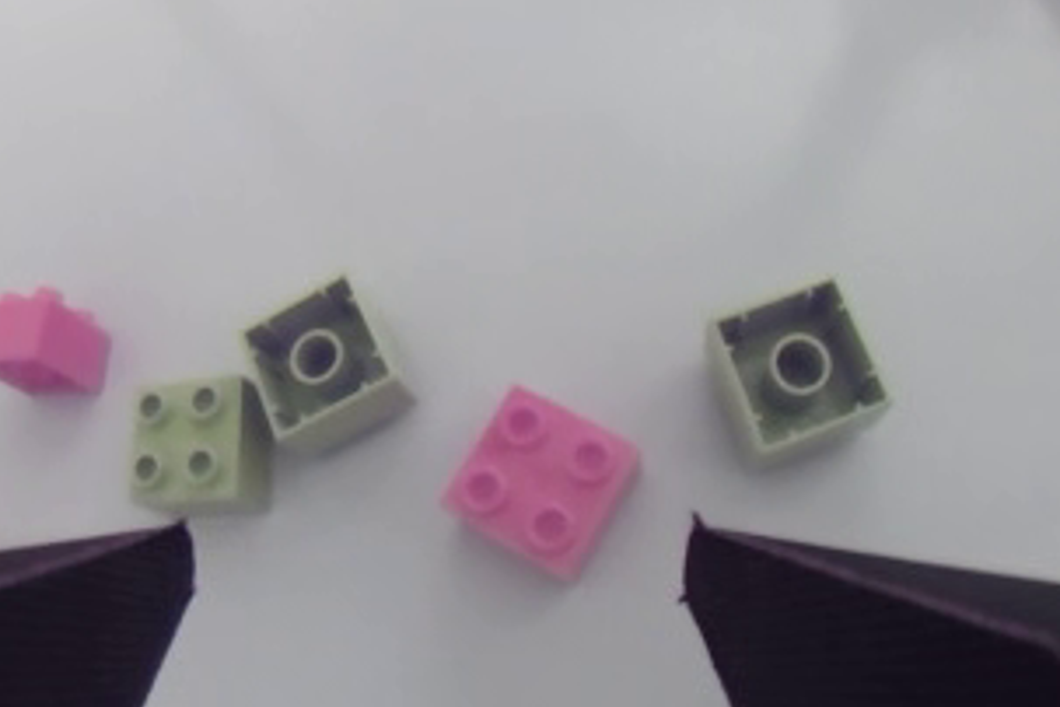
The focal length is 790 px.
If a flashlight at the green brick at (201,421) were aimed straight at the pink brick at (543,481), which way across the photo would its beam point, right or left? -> Right.
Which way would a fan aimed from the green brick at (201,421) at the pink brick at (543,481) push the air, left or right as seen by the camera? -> Right.
